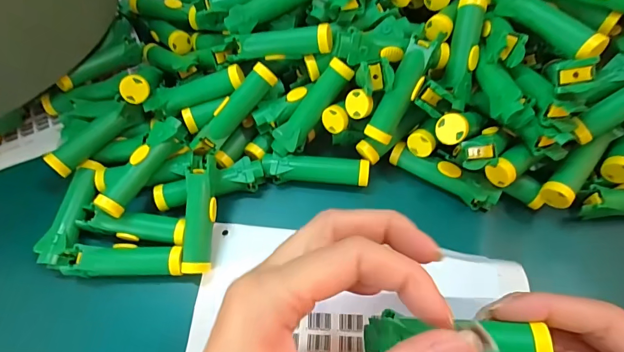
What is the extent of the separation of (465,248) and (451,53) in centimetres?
14.7

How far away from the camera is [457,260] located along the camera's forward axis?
244 mm

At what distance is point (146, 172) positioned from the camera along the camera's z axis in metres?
0.277

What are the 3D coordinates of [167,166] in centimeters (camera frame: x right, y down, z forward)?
(-11.1, -0.7, 29.3)

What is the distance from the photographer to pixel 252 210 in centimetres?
30.6

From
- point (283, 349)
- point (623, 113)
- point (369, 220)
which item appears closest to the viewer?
point (283, 349)

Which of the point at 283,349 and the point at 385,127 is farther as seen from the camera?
the point at 385,127

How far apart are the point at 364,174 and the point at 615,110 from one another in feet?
0.553

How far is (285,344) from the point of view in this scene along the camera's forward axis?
13.6 cm

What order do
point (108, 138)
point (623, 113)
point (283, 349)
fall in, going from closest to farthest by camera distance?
point (283, 349) → point (623, 113) → point (108, 138)

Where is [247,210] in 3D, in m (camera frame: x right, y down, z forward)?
(-0.051, 0.027, 0.304)

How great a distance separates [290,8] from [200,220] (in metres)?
0.177

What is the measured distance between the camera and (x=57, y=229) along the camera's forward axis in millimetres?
271

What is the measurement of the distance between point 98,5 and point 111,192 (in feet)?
0.757

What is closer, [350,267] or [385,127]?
[350,267]

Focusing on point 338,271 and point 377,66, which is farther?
point 377,66

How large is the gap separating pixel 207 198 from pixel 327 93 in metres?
0.114

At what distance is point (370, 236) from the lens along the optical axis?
0.172 metres

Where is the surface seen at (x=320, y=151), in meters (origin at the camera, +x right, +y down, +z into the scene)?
(0.007, -0.020, 0.315)

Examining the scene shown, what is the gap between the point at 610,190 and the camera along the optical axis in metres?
0.271

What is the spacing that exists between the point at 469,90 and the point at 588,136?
0.268ft

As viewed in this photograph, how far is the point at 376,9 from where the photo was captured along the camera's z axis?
11.45 inches

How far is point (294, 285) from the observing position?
5.46 inches
